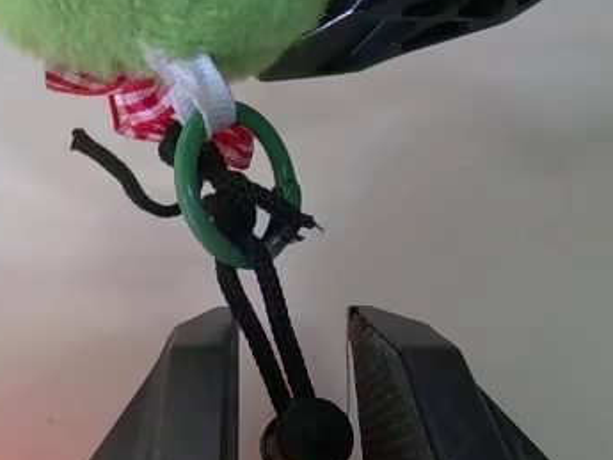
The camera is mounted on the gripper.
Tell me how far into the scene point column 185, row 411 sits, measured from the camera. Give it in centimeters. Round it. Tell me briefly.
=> Roughly 7 centimetres.
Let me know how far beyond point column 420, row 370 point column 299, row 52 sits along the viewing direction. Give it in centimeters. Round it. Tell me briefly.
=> About 3 centimetres further away.
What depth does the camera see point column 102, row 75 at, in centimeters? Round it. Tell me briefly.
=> Maybe 10 centimetres.
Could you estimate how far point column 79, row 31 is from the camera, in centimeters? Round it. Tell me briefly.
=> Close to 9 centimetres.
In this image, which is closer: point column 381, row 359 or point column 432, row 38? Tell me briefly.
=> It's point column 381, row 359.
